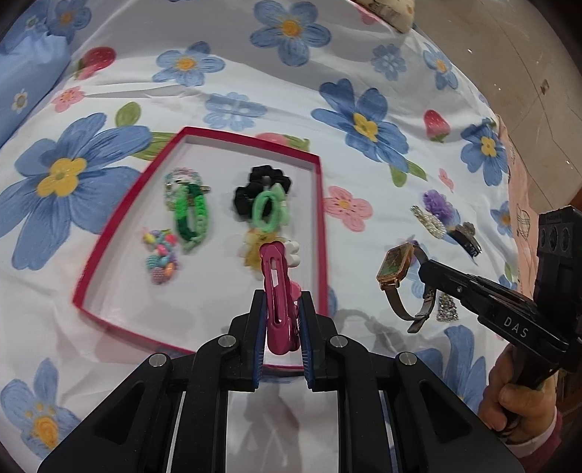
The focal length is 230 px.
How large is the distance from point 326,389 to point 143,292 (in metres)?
0.174

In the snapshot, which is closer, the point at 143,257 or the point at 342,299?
the point at 143,257

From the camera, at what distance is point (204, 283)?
0.637ft

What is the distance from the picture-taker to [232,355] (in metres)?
0.074

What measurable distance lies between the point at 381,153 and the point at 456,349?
0.413 metres

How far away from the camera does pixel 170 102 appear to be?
1.032 feet

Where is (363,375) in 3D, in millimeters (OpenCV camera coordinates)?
(24, 44, 61)

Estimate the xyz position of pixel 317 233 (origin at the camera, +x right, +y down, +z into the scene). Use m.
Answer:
(0.030, -0.003, 0.255)

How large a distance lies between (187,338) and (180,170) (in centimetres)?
20.8

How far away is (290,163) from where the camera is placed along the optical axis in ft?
1.101

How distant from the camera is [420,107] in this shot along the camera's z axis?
51.9 cm

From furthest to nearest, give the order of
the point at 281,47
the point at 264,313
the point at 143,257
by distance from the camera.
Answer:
the point at 281,47 > the point at 143,257 > the point at 264,313

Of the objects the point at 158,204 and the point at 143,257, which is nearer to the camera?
the point at 143,257

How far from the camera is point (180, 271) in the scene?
0.193 meters

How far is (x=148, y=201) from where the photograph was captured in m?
0.220

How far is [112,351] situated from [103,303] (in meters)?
0.045

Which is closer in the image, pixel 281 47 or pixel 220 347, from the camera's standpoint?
pixel 220 347

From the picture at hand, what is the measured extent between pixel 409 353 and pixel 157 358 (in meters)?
0.091

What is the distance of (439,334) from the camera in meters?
0.228

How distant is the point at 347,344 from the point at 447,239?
41.4cm

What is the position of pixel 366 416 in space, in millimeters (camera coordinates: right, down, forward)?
(21, 48, 45)

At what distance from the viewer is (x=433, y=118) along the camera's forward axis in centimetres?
53.5

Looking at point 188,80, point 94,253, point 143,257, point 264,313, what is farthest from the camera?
point 188,80
